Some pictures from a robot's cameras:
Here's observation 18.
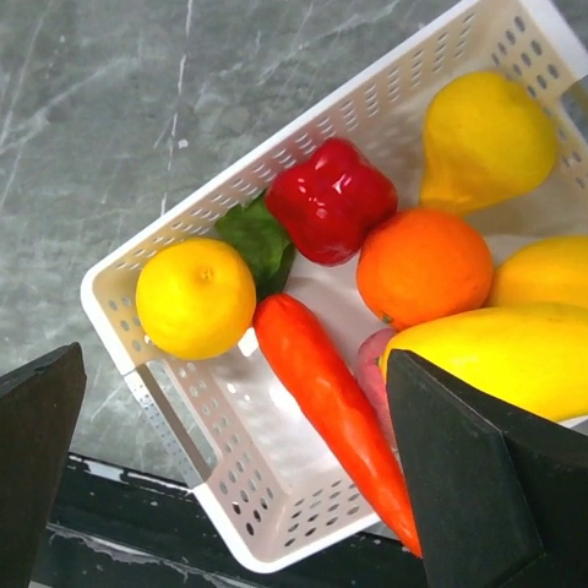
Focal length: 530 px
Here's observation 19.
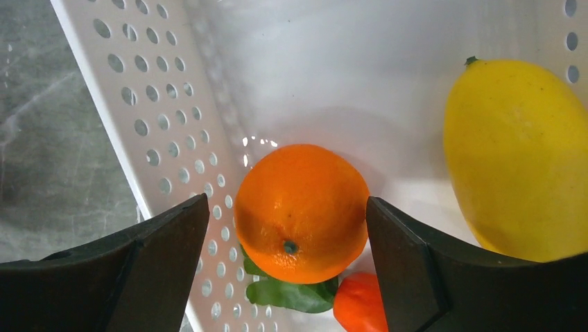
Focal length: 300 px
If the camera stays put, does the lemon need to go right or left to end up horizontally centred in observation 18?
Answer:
Right
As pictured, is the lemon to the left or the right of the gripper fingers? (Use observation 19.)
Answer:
Right
